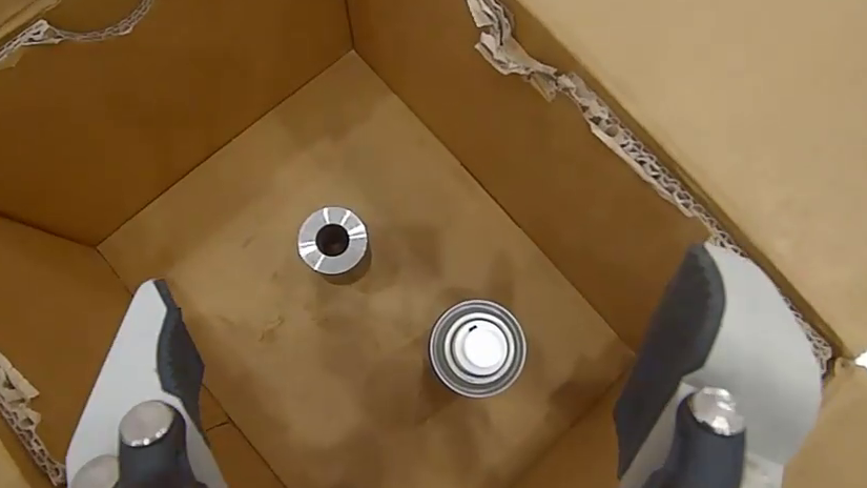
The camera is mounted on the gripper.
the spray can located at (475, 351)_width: 0.044 meters.
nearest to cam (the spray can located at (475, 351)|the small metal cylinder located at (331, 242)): The spray can.
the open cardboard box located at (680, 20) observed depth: 0.189 meters.
